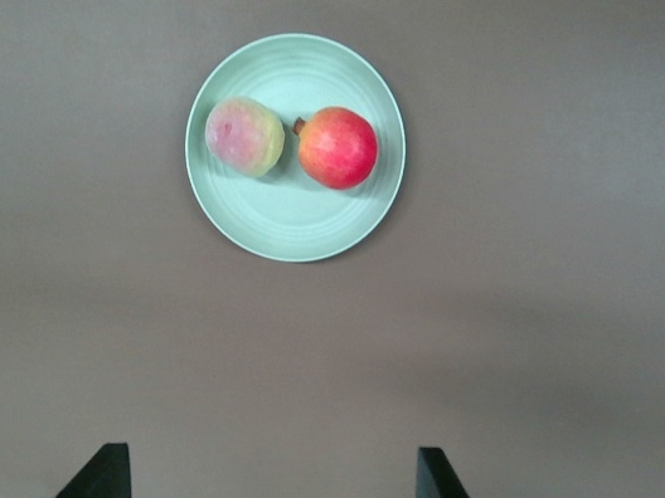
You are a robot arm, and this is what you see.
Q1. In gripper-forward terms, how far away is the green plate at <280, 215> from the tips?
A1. 386mm along the approach axis.

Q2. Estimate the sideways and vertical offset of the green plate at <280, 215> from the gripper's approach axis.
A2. Move the gripper 19mm left and 86mm up.

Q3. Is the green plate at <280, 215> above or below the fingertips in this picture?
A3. In the picture, the green plate at <280, 215> is above the fingertips.

